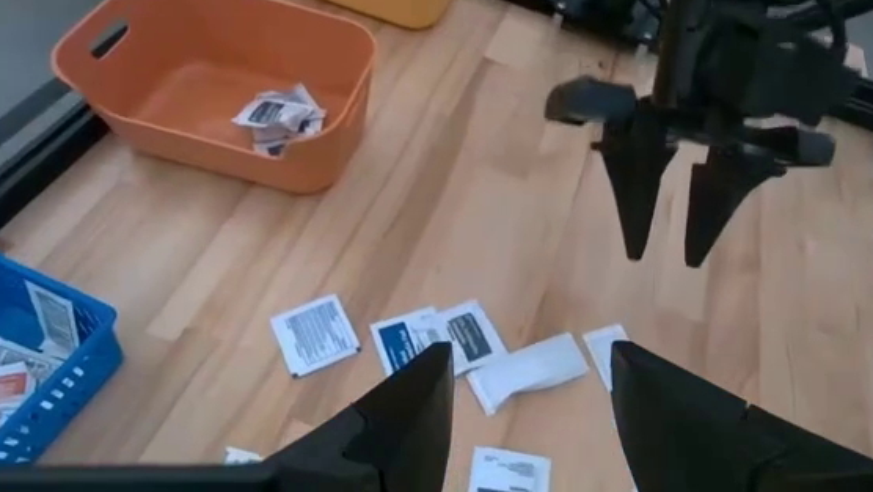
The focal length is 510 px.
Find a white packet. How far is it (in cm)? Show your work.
Position in the image: (545, 363)
Endpoints: (476, 395), (578, 350)
Span in the image = √((578 − 476)² + (395 − 350)²) = 111 px
Actual span ≈ 8.6 cm
Distance = focal length × actual span / span in the image = 510 × 8.6 / 111 = 39.5 cm
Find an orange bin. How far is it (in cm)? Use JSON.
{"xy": [211, 47], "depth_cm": 45.2}
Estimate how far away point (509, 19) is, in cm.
59.4
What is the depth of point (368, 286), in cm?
38.6
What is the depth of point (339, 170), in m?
0.421
